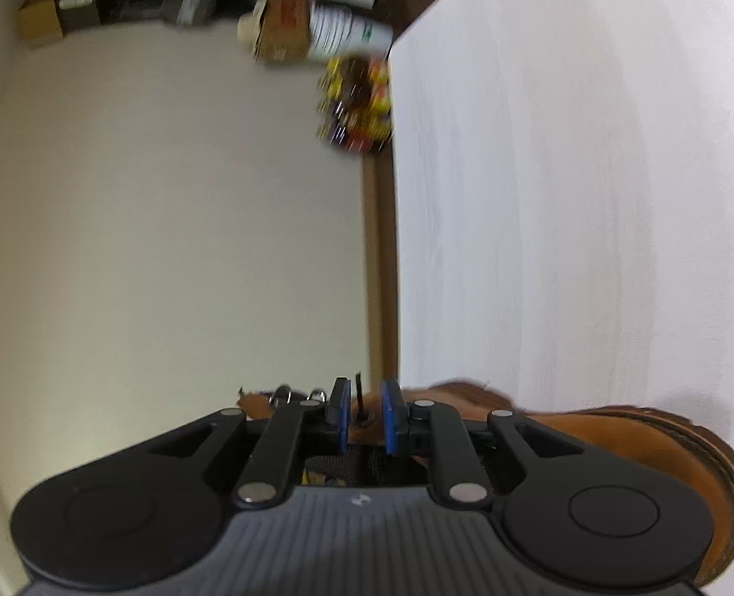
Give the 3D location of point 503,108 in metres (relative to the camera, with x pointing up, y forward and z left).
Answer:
(0.139, 0.224, -0.100)

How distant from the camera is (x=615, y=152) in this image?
0.153 metres

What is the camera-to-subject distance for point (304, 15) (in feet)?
4.951

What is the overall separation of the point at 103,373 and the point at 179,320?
0.527 m

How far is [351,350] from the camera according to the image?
78.29 inches

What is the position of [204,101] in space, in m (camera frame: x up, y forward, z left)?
(1.086, 1.621, 0.888)

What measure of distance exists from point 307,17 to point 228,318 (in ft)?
5.574

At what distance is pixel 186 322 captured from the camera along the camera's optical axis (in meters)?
1.639

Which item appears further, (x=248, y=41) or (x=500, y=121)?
(x=248, y=41)

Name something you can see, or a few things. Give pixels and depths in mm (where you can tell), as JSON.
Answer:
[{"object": "tan leather boot", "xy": [626, 441]}, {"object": "white table", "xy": [554, 219], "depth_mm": 201}]

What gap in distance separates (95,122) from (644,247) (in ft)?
7.331

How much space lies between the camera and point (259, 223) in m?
1.772

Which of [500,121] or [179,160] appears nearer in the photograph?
[500,121]

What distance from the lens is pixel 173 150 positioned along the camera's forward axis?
5.160 ft

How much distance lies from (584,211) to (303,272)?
1.756 metres

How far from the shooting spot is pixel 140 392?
153.9 cm

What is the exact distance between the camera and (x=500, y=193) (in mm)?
242

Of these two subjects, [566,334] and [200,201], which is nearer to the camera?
[566,334]
